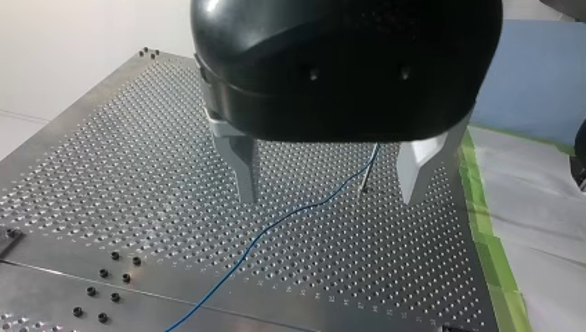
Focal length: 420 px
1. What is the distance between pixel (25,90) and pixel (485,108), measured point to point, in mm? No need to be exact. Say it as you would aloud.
One thousand eight hundred twenty-four millimetres.
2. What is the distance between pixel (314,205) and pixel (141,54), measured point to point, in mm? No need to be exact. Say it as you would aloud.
Six hundred fifty-six millimetres.
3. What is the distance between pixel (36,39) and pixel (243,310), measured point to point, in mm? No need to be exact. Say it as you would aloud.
One thousand six hundred forty-five millimetres.
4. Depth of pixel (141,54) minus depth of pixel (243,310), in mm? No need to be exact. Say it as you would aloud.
Five hundred thirty-four millimetres.
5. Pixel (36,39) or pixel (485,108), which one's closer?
Pixel (485,108).
